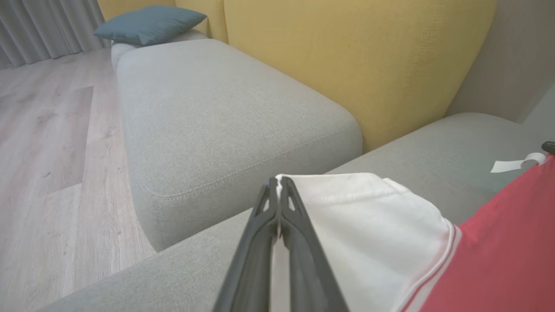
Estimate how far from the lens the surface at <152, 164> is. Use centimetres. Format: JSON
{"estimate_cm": 41.3}
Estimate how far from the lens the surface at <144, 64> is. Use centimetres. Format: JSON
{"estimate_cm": 83.7}
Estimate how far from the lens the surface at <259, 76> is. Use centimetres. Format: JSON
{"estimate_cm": 72.5}
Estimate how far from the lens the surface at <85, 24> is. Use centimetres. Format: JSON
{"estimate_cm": 229.4}
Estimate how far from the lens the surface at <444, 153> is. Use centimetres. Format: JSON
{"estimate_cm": 38.7}
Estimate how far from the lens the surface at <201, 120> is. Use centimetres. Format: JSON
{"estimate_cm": 49.1}
